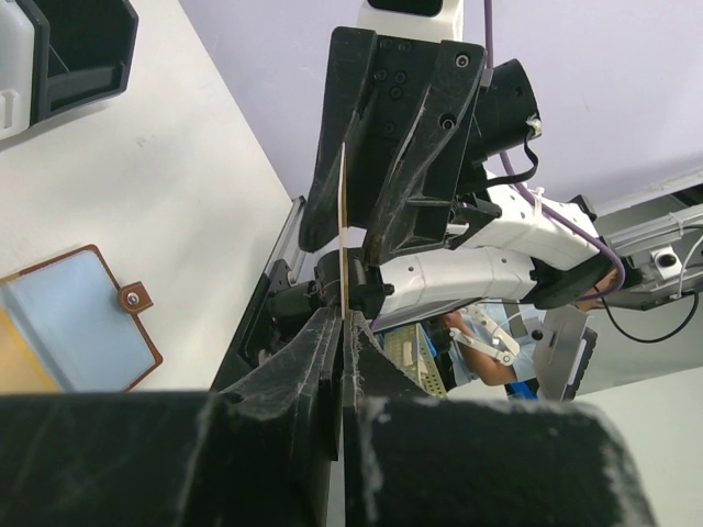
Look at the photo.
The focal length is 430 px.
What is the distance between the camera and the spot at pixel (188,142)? The camera is 49.6 cm from the spot at pixel (188,142).
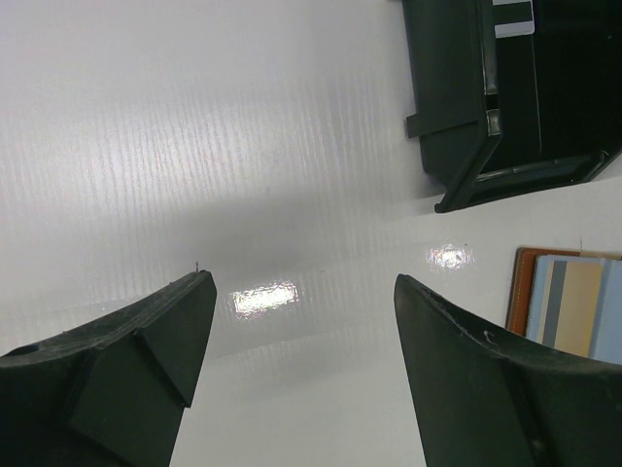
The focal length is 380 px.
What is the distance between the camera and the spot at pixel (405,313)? The camera is 12.9 cm from the spot at pixel (405,313).
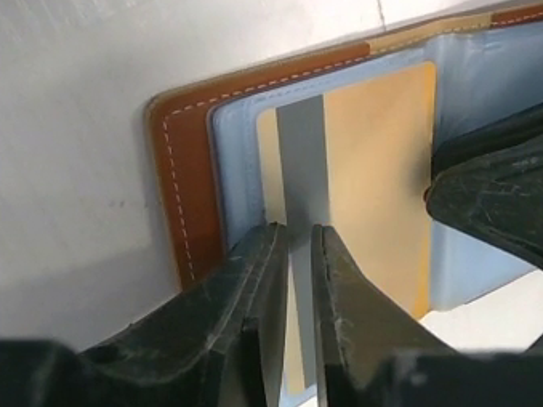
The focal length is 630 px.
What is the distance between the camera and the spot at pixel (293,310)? The camera is 16.8 cm from the spot at pixel (293,310).
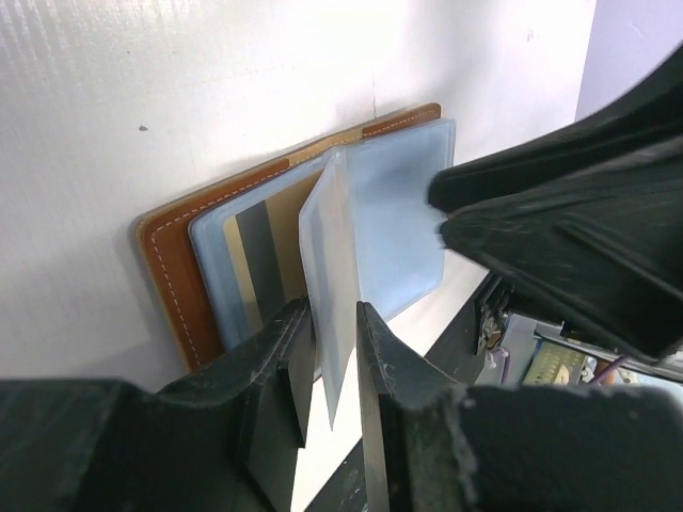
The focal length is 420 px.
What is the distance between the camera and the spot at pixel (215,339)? The camera is 13.7 cm from the spot at pixel (215,339).
